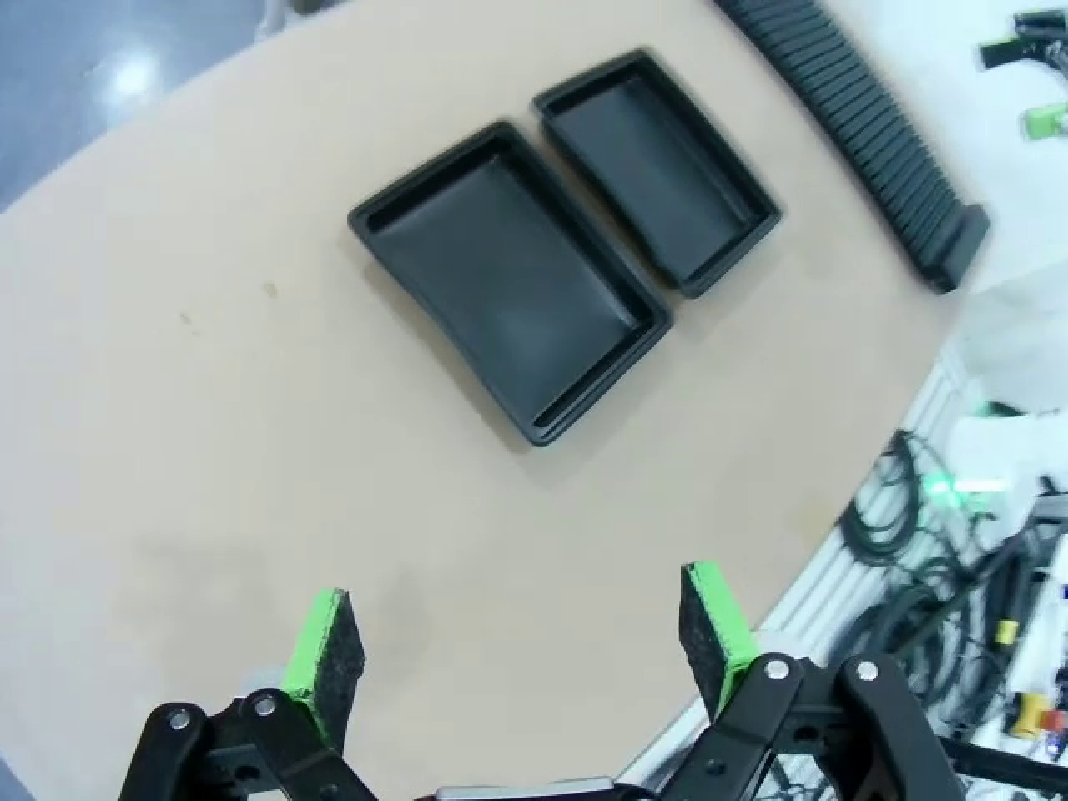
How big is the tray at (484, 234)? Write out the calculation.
Real span ≈ 18.8 cm
Opposite edges: (424, 166), (608, 386)
Apparent span = √((608 - 424)² + (386 - 166)²) = 287 px
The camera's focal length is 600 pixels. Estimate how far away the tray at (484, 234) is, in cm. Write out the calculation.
Distance from the camera = focal length · real span / apparent span = 600 · 18.8 / 287 = 39.3 cm
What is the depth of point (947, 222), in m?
0.562
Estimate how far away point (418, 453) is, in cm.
36.7
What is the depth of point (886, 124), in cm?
56.2
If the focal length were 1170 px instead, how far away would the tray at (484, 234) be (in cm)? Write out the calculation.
Distance from the camera = focal length · real span / apparent span = 1170 · 18.8 / 287 = 76.6 cm
